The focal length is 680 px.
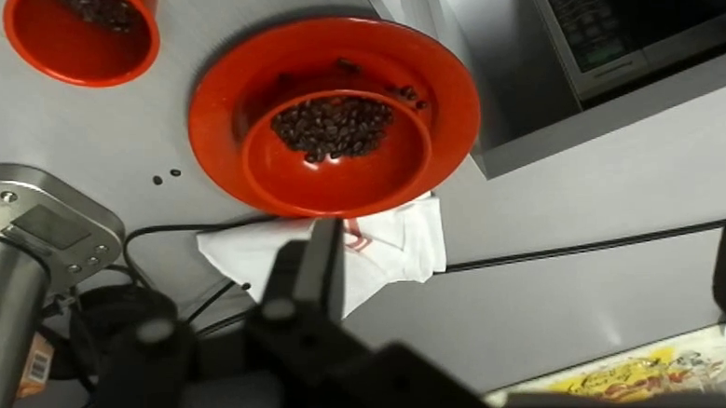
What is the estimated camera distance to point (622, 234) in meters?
0.762

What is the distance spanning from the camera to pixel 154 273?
79.2cm

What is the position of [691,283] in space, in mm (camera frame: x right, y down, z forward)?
(419, 101, 859)

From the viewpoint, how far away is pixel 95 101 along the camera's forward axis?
0.590 meters

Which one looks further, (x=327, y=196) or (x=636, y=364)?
(x=636, y=364)

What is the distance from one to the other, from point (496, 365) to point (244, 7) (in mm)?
686

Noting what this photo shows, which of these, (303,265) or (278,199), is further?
(278,199)

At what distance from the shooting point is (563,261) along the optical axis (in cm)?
79.7

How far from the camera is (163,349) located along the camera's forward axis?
105 mm

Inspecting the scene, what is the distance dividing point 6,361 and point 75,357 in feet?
0.685

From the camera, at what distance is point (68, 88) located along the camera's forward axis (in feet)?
1.901

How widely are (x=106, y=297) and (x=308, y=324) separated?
0.750m

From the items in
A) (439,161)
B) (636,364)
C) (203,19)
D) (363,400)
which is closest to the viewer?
(363,400)

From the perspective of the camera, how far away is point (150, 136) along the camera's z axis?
62.8cm

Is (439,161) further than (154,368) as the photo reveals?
Yes

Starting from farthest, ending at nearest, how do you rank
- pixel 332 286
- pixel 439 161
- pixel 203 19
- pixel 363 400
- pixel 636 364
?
pixel 636 364 > pixel 439 161 > pixel 203 19 > pixel 332 286 > pixel 363 400

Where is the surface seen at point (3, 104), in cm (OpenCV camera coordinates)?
(-30.2, -8.4, 58.8)

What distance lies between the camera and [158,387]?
9.9 cm

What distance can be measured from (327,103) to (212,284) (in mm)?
334

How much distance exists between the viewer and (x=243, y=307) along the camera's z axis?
860 millimetres

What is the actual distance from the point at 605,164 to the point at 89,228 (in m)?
0.514

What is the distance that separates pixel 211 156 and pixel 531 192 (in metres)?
0.318

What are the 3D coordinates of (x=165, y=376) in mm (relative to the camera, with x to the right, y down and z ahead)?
(-28, 24, 101)
